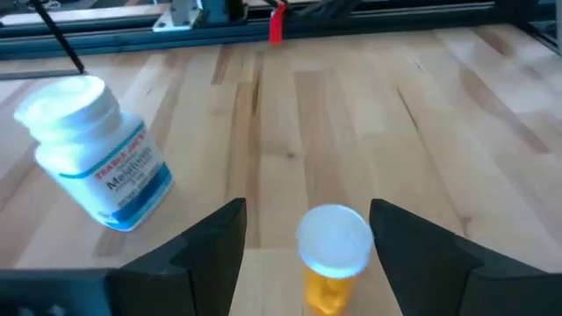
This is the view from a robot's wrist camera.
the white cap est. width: 1.0in
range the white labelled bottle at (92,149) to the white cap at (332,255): 4.9in
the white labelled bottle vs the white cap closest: the white cap
